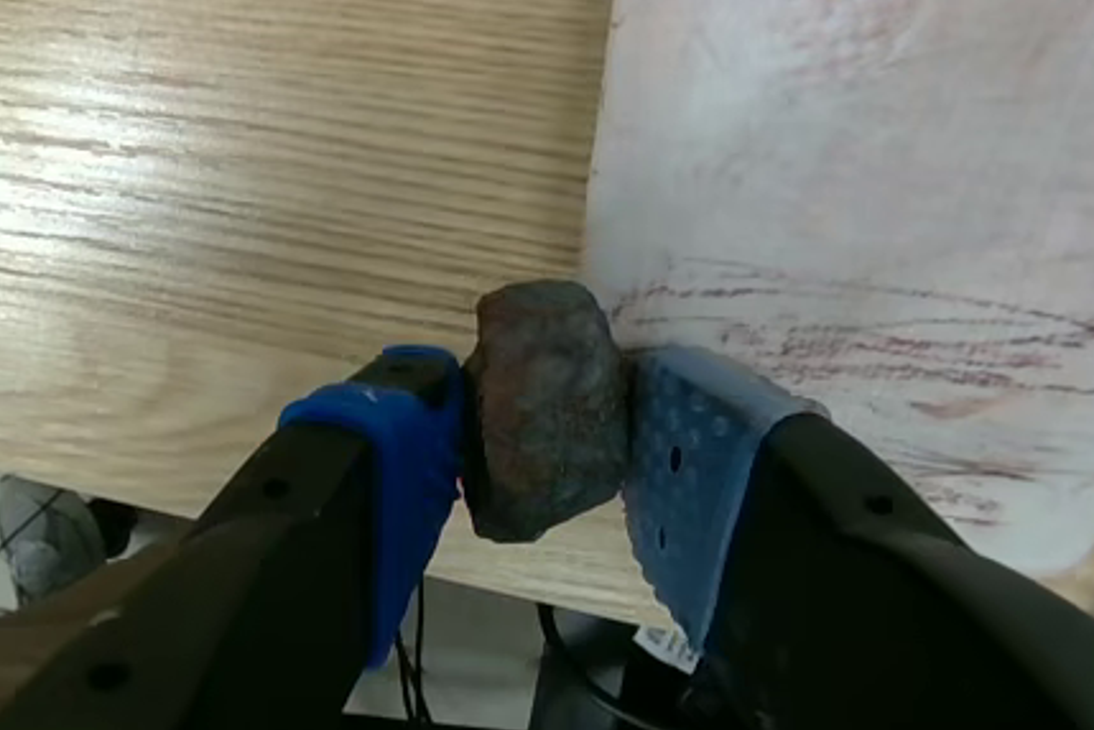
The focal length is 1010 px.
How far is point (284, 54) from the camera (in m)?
0.12
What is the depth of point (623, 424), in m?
0.14
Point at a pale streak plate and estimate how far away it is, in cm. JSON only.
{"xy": [909, 100], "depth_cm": 10.2}
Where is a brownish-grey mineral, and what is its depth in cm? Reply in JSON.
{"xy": [544, 412], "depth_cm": 13.6}
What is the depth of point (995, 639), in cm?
7.8
